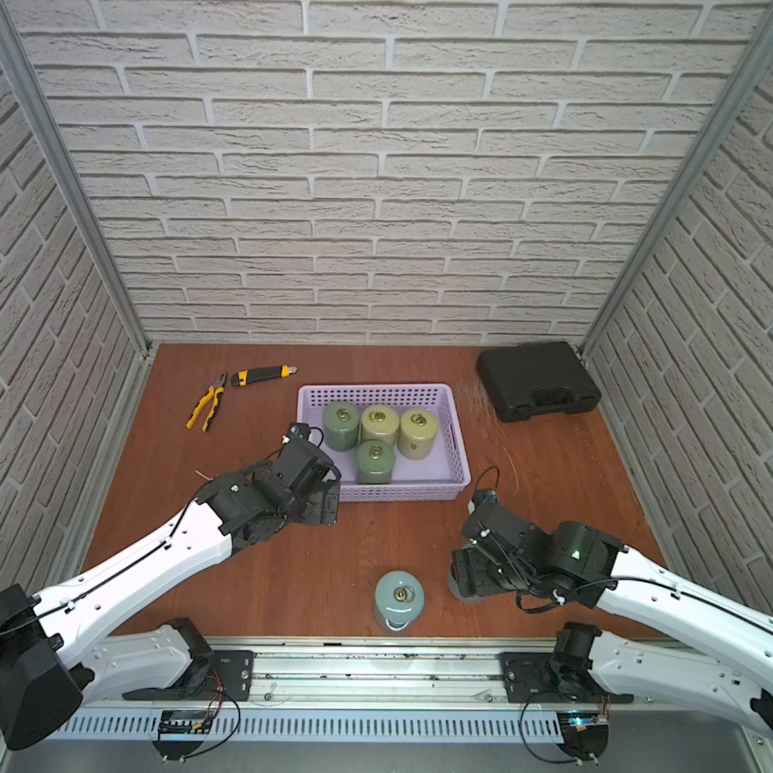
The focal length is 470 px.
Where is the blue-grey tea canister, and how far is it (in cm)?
(400, 596), 74.7 cm
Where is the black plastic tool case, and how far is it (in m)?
(520, 382), 1.081 m
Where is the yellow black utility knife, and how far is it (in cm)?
(243, 378), 114.1 cm
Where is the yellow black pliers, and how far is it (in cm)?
(215, 392), 110.9 cm
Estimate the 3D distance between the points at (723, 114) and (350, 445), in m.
0.90
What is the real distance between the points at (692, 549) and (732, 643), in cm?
55.4
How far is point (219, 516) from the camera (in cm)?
51.2
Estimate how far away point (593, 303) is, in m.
1.16
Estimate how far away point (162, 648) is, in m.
0.60
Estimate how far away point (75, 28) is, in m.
0.74
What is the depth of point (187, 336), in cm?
125.4
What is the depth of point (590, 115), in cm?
83.3
